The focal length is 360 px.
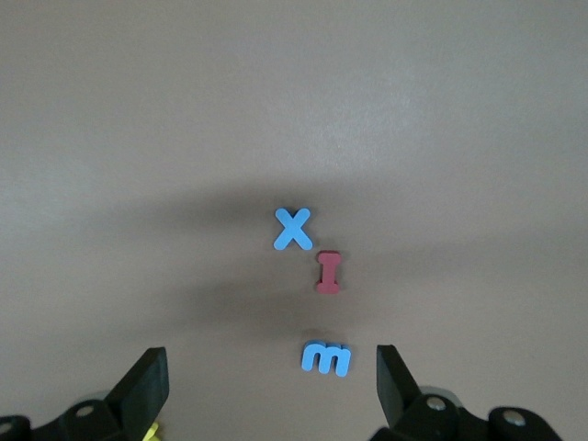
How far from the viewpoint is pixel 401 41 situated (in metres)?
0.250

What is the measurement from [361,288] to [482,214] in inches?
4.22

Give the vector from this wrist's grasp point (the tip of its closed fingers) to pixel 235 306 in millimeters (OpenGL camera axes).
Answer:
(-37, -8, -121)

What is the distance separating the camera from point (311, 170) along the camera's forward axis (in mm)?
266

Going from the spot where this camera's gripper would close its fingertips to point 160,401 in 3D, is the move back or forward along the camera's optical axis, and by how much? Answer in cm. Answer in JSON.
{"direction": "back", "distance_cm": 2.3}

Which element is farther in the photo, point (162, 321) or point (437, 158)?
point (162, 321)

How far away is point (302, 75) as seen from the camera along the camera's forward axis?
0.255m

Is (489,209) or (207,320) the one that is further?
(207,320)

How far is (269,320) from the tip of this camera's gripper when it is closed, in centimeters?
12.4

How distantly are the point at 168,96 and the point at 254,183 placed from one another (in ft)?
0.293

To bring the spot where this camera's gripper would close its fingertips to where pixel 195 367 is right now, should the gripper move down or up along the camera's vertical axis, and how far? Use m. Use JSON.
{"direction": "down", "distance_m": 0.061}

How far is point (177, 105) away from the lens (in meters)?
0.261

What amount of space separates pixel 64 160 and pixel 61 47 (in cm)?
8.2

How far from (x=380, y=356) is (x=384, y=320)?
0.150 meters

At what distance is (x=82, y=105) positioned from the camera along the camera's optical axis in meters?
0.263

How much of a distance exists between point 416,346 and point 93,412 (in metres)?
0.245

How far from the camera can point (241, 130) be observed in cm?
26.3

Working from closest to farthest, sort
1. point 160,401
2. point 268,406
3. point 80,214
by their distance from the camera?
point 160,401
point 80,214
point 268,406

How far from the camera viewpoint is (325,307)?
28.2 centimetres

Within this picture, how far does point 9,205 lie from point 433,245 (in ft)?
1.090

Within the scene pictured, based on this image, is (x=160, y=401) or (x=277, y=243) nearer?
(x=160, y=401)

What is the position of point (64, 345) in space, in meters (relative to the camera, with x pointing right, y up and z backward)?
(-0.194, -0.104, -0.295)

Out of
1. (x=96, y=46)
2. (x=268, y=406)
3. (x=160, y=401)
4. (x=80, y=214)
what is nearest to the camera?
(x=160, y=401)

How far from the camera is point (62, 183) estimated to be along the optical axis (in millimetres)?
273

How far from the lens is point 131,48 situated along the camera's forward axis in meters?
0.256

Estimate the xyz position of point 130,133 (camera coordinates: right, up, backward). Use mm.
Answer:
(-125, 66, -266)

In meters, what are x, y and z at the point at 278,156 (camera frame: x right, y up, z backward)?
(-0.013, 0.049, -0.265)
